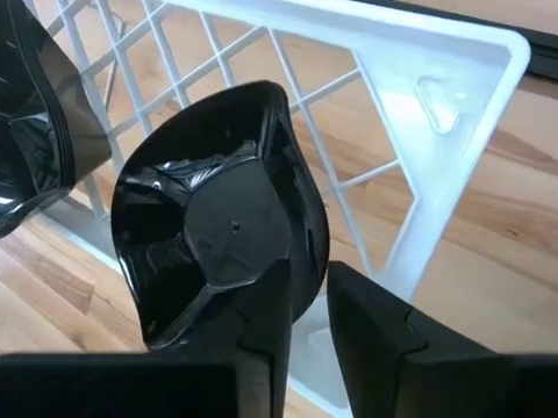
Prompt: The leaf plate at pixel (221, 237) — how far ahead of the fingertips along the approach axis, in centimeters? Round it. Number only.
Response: 3

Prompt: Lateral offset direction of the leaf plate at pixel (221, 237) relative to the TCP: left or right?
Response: left

